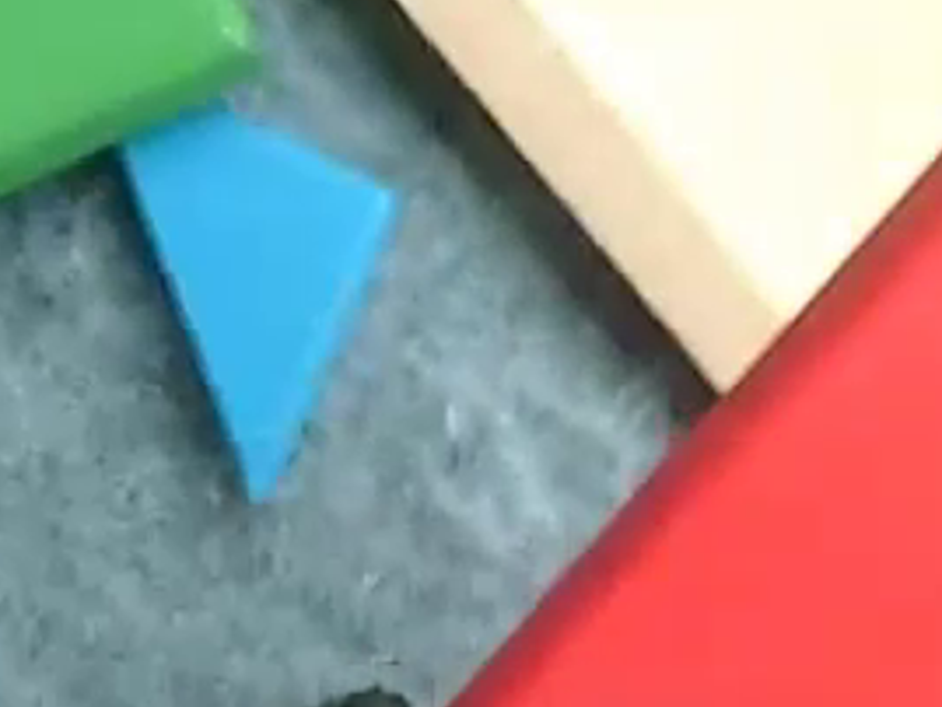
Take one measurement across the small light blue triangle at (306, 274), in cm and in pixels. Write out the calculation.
Actual size ≈ 2.1 cm
Edges: (182, 324), (384, 244)
Apparent size = √((384 − 182)² + (324 − 244)²) = 217 px
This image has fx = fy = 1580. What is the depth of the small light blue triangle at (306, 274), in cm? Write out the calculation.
Depth = focal length × actual size / apparent size = 1580 × 2.1 / 217 = 15.3 cm
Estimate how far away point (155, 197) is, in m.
0.155
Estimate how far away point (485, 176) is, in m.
0.165
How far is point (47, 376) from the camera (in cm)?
16.5
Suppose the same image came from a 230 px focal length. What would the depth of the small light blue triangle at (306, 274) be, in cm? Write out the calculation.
Depth = focal length × actual size / apparent size = 230 × 2.1 / 217 = 2.2 cm
